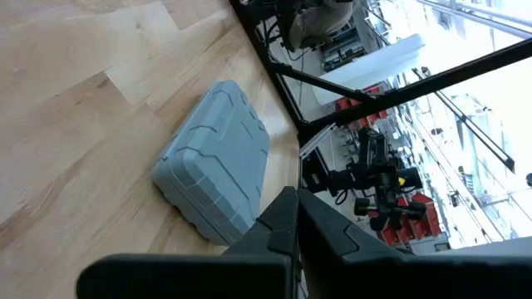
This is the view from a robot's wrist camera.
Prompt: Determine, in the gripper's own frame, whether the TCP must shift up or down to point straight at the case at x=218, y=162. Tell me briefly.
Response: You'd move down.

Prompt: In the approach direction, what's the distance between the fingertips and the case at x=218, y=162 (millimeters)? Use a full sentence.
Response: Measured along the approach axis, the fingertips are short of the case at x=218, y=162 by 149 mm.

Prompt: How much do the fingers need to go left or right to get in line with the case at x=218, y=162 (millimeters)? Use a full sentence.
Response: Centering the tool tip on the case at x=218, y=162 calls for a sideways translation of 60 mm left.

